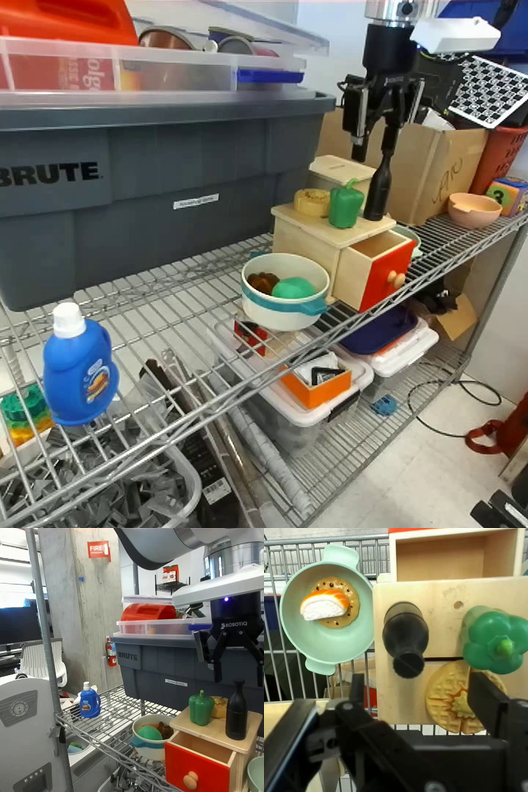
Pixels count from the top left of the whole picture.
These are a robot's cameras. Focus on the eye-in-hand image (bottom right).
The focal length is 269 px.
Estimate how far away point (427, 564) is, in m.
0.318
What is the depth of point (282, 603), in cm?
31.4
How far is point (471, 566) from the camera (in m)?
0.315
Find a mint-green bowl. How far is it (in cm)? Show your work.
Location: (295, 597)
Opposite edges: (304, 567), (360, 654)
Size in pixels = sqrt((360 - 304)**2 + (654 - 567)**2) = 103 px
Actual size ~ 11.8 cm
Depth = focal length * actual size / size in pixels = 269 * 11.8 / 103 = 30.8 cm
